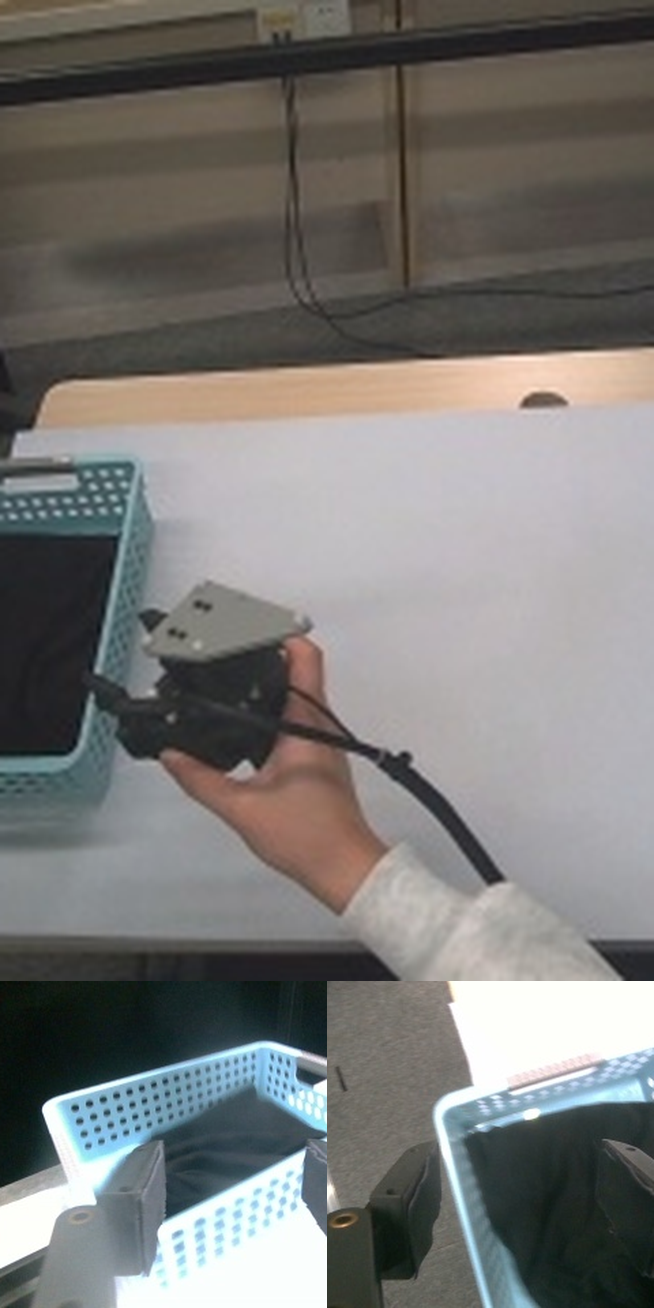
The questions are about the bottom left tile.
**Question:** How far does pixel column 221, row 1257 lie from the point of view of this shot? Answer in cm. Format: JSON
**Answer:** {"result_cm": 21.3}

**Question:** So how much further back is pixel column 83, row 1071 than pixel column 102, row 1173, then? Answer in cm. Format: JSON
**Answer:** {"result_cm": 60.2}

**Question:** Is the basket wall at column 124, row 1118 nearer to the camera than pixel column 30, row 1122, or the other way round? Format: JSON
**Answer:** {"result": "basket wall at column 124, row 1118"}

